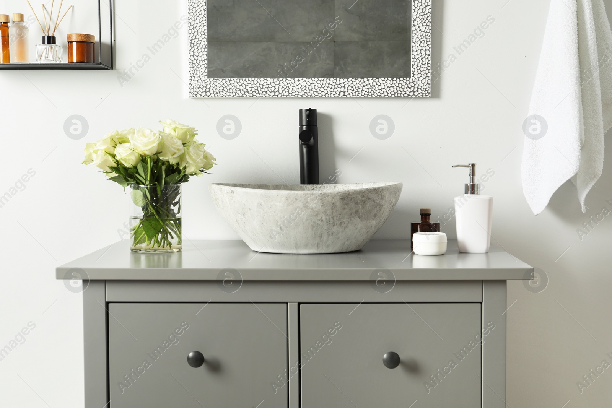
[INFO] the white rose bouquet span across: 0.27 m
[INFO] the glass vase span across: 0.10 m
[INFO] the white soap dispenser span across: 0.08 m
[INFO] range the gray countertop at x=294, y=265 to the white soap dispenser at x=473, y=216: 0.40 m
[INFO] the amber bottle at x=424, y=224 long side: 0.10 m
[INFO] lens-to-white soap dispenser distance: 1.23 m
[INFO] approx. length of the gray countertop: 0.87 m
[INFO] the white soap dispenser estimated length: 0.18 m
